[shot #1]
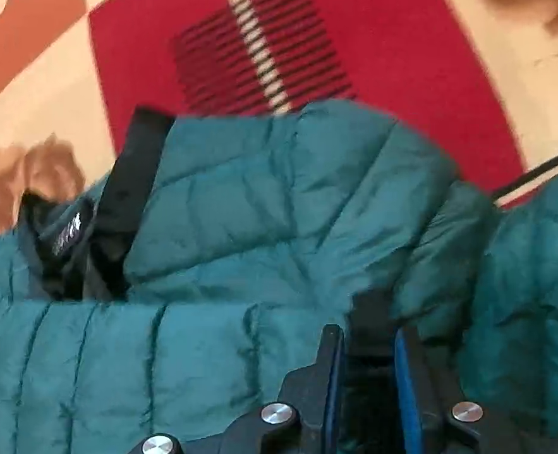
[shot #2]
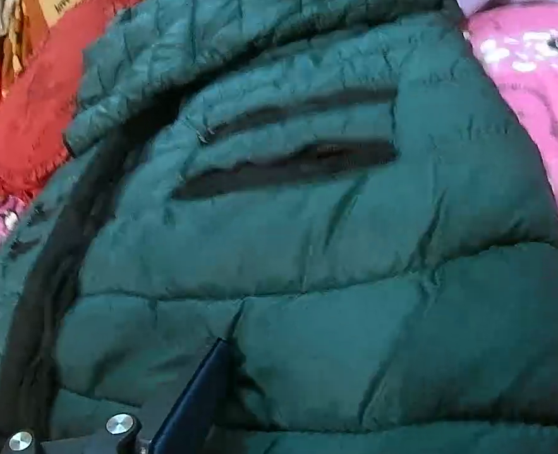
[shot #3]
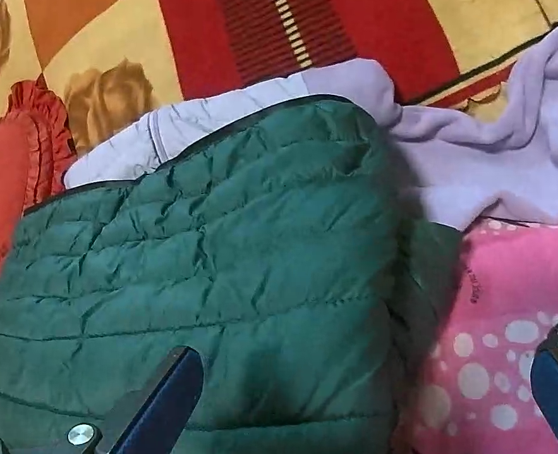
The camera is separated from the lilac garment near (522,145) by 28.4 cm.
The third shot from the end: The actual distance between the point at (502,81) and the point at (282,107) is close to 15.3 cm.
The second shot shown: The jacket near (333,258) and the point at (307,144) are 6.5 cm apart.
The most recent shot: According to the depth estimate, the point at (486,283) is 21.4 cm from the camera.
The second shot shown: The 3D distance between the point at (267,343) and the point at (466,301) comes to 5.8 cm.
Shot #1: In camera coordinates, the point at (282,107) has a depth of 26.5 cm.
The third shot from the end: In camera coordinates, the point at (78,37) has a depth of 30.5 cm.
